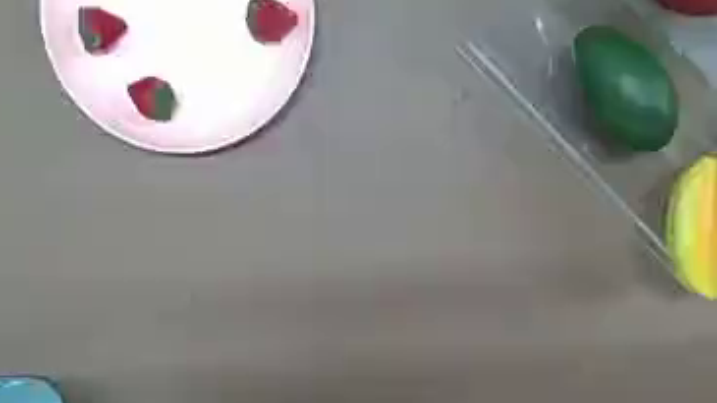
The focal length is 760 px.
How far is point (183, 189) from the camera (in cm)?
59.7
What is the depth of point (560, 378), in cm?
64.0
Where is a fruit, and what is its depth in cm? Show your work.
Pixel: (629, 91)
Opposite edges: (610, 29), (646, 150)
Apparent span = sqrt((646 - 610)^2 + (150 - 29)^2) = 126 px
Real span ≈ 8.7 cm
Depth = focal length * real span / apparent span = 760 * 8.7 / 126 = 52.5 cm
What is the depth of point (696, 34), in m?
0.594
